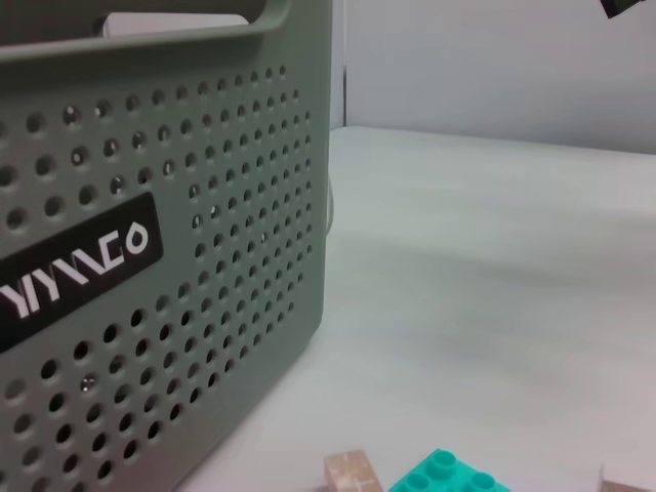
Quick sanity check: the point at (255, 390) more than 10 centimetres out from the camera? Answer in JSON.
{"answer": true}

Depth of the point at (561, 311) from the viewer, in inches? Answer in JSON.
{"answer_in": 13.8}

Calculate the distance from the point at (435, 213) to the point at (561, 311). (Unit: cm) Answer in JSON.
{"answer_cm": 16.9}

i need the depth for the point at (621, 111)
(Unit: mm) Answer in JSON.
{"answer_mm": 692}

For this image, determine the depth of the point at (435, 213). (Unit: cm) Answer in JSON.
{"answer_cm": 50.2}

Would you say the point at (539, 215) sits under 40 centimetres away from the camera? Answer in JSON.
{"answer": false}

